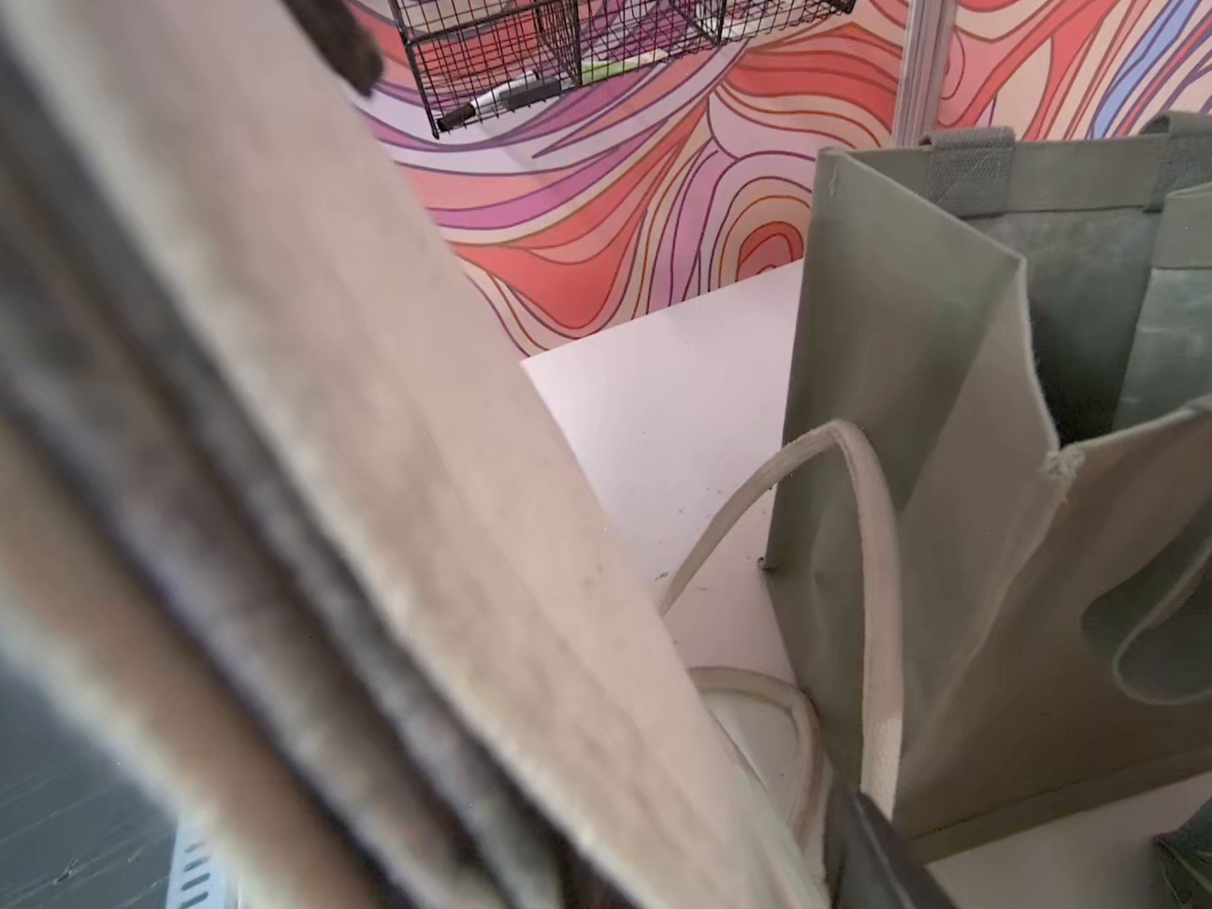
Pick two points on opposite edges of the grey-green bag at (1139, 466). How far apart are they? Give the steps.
Actual span ≈ 34.5 cm
Edge pixels: (1096, 804), (1184, 115)
Span in the image = √((1184 - 1096)² + (804 - 115)²) = 695 px
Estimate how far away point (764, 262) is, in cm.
82.8
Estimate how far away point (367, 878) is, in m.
0.064
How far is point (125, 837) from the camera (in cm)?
43.0
